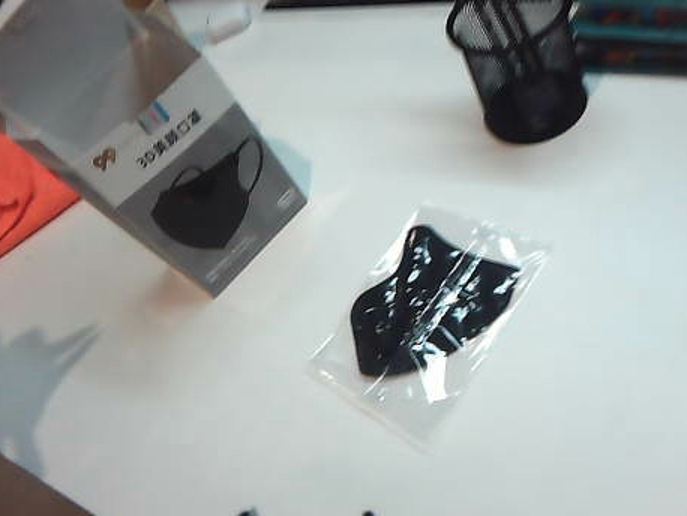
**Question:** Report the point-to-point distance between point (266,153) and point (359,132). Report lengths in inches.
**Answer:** roughly 4.4 inches

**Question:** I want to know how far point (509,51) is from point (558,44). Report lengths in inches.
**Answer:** roughly 1.5 inches

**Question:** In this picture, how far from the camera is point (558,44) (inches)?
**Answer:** roughly 18.8 inches

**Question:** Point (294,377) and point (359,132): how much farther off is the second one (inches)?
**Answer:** roughly 5.2 inches

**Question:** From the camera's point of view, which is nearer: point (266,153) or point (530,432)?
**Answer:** point (530,432)

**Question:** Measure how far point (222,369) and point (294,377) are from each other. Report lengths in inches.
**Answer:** roughly 2.6 inches

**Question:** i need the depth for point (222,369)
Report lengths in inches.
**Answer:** roughly 21.0 inches

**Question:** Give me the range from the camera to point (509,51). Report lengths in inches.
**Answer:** roughly 18.6 inches

